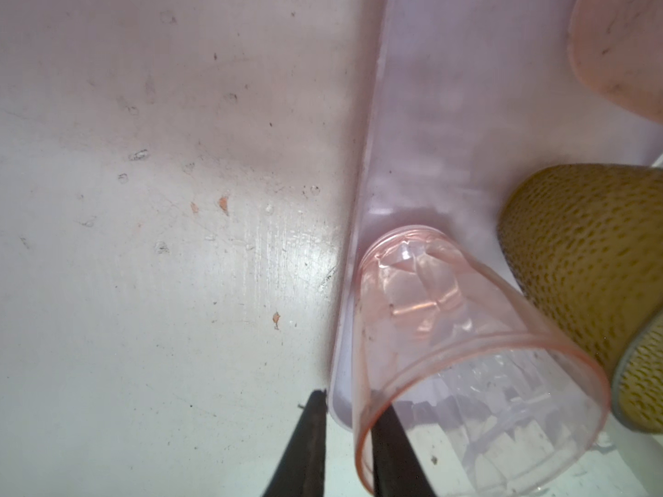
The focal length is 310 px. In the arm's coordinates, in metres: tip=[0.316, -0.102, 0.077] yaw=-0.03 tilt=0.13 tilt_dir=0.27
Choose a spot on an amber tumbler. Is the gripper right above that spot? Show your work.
Amber tumbler: at (646, 255)
Spot straight below the gripper: (328, 287)
Error right in the picture ≈ 0.075 m
Error up in the picture ≈ 0.050 m
Picture right, in the arm's axes = (cos(yaw), sin(yaw)) = (cos(-0.03), sin(-0.03)) = (1.000, -0.030)
Picture up, in the arm's axes = (-sin(yaw), cos(yaw)) = (0.030, 1.000)
Move = error right × picture right + error up × picture up = 0.075 × (1.000, -0.030) + 0.050 × (0.030, 1.000) = (0.076, 0.048) m
Goal = tip + move = (0.316, -0.102) + (0.076, 0.048) = (0.392, -0.054) m
Length of the move = √(0.076² + 0.048²) = 0.090 m
Lined up (within 0.02 m)? 0.090 ≥ 0.02, so no
